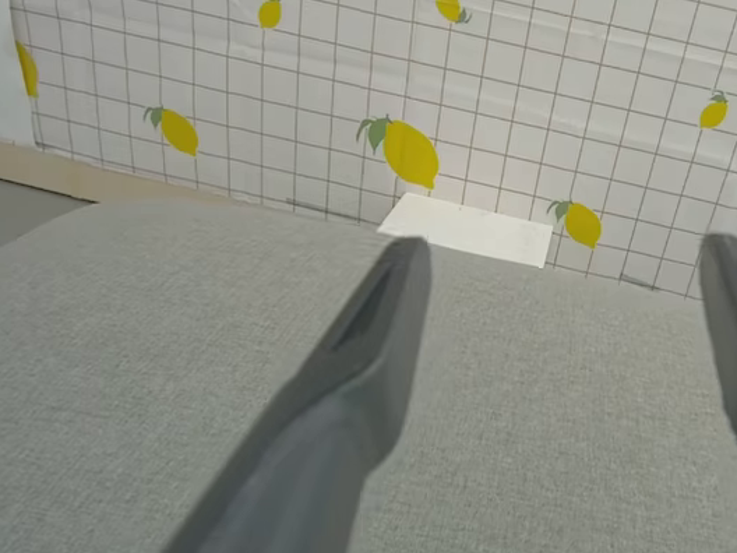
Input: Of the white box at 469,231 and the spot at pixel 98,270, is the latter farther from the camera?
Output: No.
